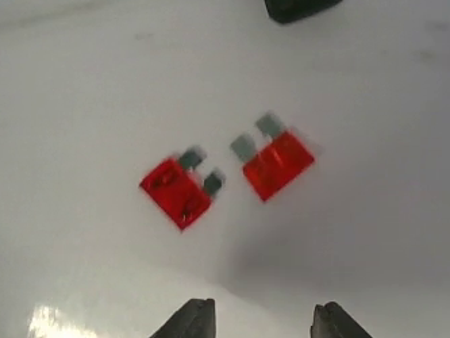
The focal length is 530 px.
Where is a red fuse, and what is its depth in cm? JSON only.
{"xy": [273, 166], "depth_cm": 15.1}
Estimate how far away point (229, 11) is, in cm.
14.1
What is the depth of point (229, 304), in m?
0.165
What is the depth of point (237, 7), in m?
0.140
